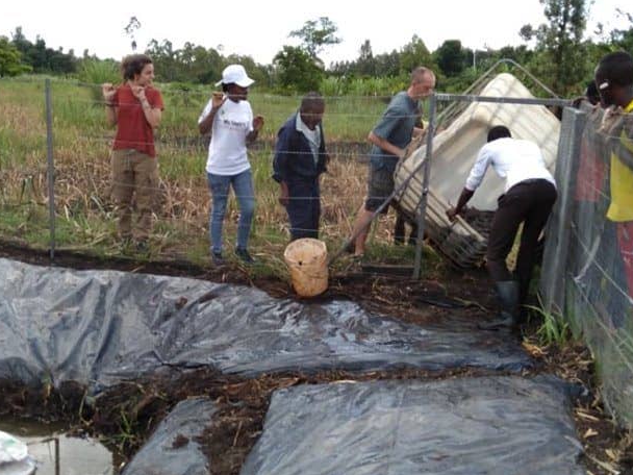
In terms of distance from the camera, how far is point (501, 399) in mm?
3629

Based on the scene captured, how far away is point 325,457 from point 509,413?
34.8 inches

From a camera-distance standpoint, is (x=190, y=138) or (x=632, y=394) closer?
(x=632, y=394)

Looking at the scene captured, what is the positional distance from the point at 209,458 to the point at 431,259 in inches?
113

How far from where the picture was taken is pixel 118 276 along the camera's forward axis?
531 centimetres

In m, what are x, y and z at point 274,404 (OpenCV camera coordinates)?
(-0.21, 0.82, 3.83)

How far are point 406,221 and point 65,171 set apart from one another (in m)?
4.55

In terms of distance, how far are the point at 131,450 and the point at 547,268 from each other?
8.99ft

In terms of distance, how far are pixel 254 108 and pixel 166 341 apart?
569cm

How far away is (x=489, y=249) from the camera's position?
15.7ft

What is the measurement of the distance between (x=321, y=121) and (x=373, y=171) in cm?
55

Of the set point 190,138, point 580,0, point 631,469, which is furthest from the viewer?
point 580,0

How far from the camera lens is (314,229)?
5.99 m

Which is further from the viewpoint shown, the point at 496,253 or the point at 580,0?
the point at 580,0

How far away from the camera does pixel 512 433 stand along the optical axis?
3292 millimetres

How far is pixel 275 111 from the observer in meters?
10.7

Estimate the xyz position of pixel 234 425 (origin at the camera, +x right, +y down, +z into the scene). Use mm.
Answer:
(-401, 920, 3805)

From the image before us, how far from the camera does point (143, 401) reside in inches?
169

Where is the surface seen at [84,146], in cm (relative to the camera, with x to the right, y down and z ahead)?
(-281, -110, 941)

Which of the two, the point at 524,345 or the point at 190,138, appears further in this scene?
the point at 190,138

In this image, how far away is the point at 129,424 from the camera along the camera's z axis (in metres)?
4.26

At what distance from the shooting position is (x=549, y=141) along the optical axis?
18.3 ft

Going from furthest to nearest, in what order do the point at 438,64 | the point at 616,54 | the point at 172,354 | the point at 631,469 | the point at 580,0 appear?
the point at 438,64 > the point at 580,0 > the point at 172,354 > the point at 616,54 > the point at 631,469
